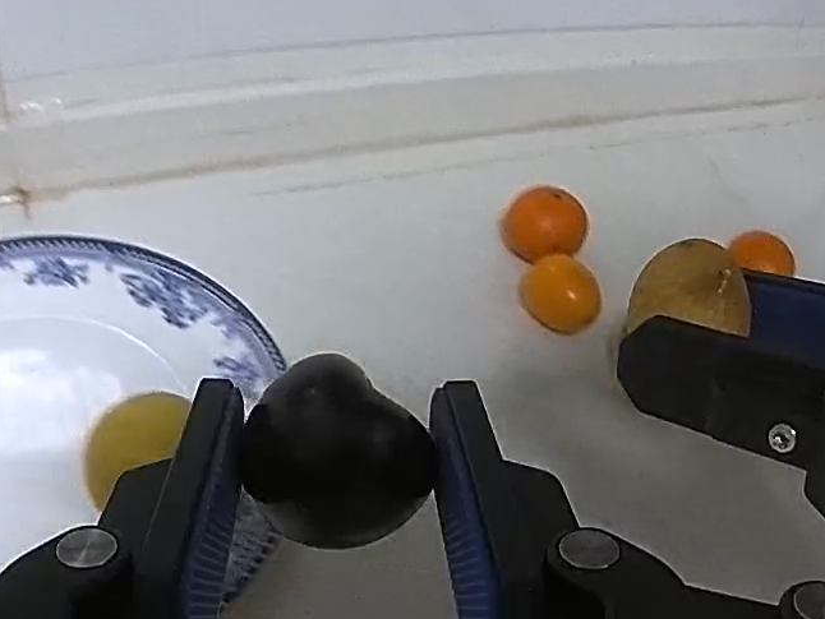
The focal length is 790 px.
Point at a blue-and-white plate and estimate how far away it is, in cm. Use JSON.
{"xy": [86, 324], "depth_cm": 32.3}
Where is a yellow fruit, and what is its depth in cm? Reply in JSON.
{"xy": [142, 433], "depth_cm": 23.2}
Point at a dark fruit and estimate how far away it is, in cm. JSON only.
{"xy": [333, 462], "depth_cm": 10.6}
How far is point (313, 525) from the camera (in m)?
0.108
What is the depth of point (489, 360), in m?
0.328
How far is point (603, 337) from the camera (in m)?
0.342
